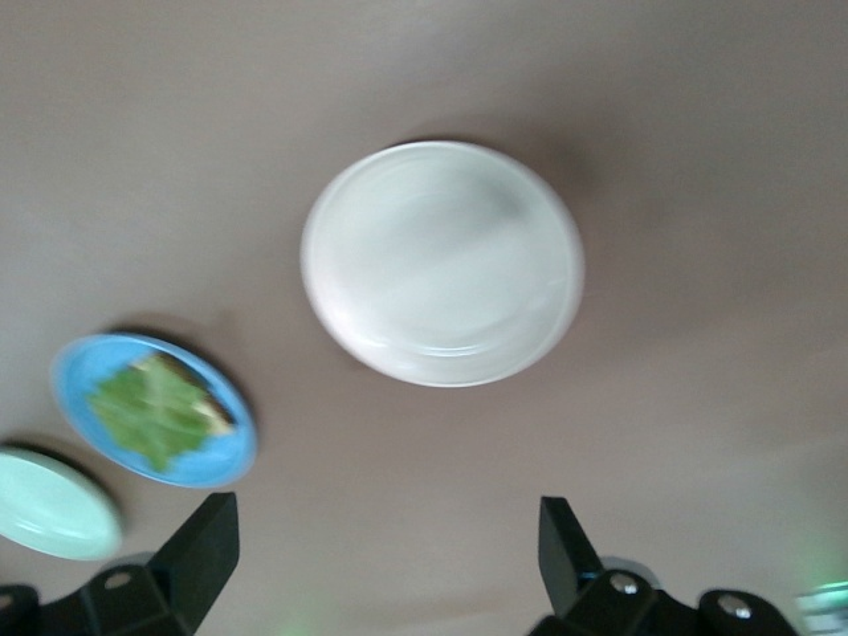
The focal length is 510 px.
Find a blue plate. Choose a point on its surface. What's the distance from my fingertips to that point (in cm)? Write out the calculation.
Where the fingertips would meet: pixel (393, 506), depth ≈ 16.4 cm
Blue plate: pixel (93, 358), depth ≈ 47.8 cm
Ahead = object depth - fingertip depth = 47.8 - 16.4 = 31.4 cm
Right of the fingertips ≈ -30.3 cm
Down from the fingertips ≈ -2.4 cm
Distance = sqrt(ahead^2 + right^2 + down^2) = sqrt(31.4^2 + (-30.3)^2 + (-2.4)^2) = 43.7 cm
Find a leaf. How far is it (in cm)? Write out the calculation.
Pixel: (146, 404)
Opposite edges: (126, 367), (185, 451)
Size in pixels = sqrt((185 - 126)^2 + (451 - 367)^2) = 103 px
Real size ≈ 10.4 cm
Depth = focal length * real size / size in pixels = 510 * 10.4 / 103 = 51.5 cm
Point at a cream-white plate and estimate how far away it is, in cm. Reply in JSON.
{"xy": [443, 252], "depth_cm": 38.4}
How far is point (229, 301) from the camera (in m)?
0.445
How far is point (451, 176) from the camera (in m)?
0.349
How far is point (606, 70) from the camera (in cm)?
30.8
